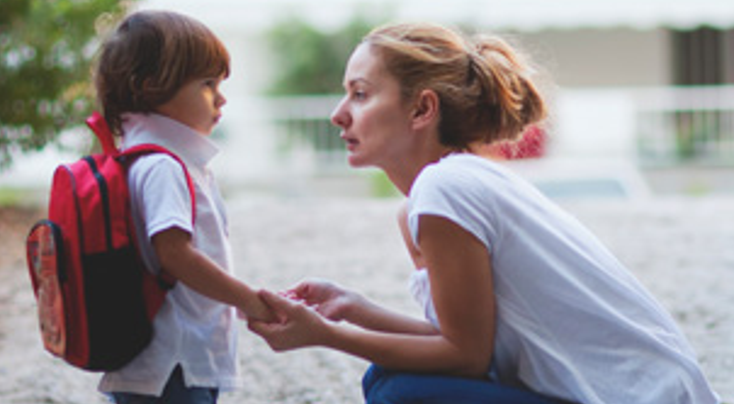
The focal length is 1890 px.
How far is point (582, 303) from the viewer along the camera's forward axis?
375 cm

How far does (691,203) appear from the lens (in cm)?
1097

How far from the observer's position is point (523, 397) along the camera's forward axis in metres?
3.74

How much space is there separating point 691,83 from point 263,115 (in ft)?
22.1

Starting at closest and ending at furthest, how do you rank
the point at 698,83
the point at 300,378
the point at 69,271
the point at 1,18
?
the point at 69,271 < the point at 300,378 < the point at 1,18 < the point at 698,83

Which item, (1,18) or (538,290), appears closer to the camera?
(538,290)

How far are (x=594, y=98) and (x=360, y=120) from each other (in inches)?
635

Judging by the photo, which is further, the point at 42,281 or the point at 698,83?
the point at 698,83

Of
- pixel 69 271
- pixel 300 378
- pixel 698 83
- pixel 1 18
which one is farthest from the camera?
pixel 698 83

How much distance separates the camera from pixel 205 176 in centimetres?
381

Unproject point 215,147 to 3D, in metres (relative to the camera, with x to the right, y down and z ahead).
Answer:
(-0.30, -0.11, 3.78)

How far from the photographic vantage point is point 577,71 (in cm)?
2321

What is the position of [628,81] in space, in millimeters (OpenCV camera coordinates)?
(3212, -1478, 23166)

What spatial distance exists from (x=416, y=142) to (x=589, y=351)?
574mm

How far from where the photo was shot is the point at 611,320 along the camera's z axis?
375 centimetres

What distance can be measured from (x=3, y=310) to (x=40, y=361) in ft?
3.00

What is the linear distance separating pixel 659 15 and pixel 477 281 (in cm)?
1653

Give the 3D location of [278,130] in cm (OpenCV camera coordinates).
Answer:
(-91, -74, 1938)

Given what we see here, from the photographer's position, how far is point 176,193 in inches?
142

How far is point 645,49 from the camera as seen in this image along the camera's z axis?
23.1 metres

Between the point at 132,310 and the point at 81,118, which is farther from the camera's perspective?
the point at 81,118

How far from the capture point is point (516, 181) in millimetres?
3867

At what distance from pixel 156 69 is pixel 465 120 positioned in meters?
0.66
